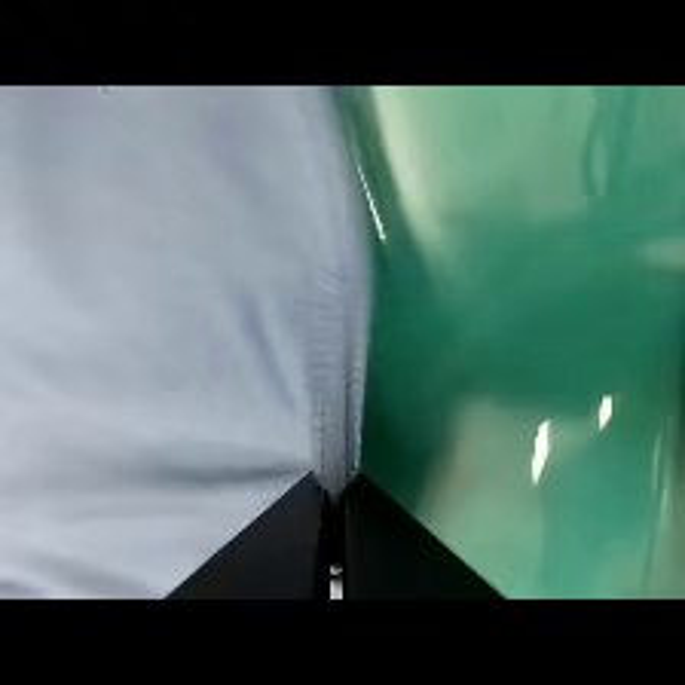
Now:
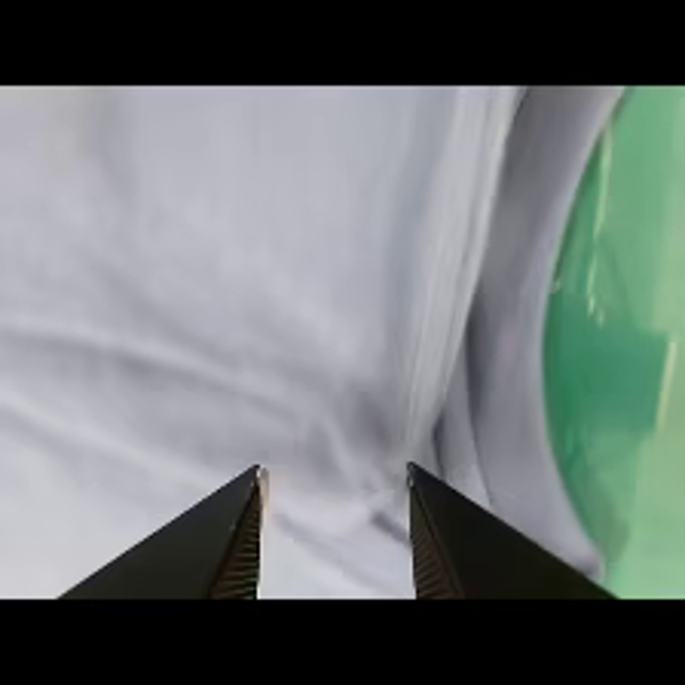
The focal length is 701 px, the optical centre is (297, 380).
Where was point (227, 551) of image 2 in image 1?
on the gripper
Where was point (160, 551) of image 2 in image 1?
on the gripper
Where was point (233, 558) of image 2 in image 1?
on the gripper
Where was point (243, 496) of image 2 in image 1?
on the gripper
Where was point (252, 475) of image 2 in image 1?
on the gripper
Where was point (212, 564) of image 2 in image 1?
on the gripper
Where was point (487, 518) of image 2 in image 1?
on the gripper
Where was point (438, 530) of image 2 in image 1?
on the gripper
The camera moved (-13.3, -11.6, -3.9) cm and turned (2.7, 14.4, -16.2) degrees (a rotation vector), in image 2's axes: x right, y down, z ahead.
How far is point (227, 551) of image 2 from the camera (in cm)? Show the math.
In image 1: it moves with the camera, so can't triangulate
Estimated depth: about 12.6 cm
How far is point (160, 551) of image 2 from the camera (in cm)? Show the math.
In image 1: it moves with the camera, so can't triangulate
Estimated depth: about 11.8 cm
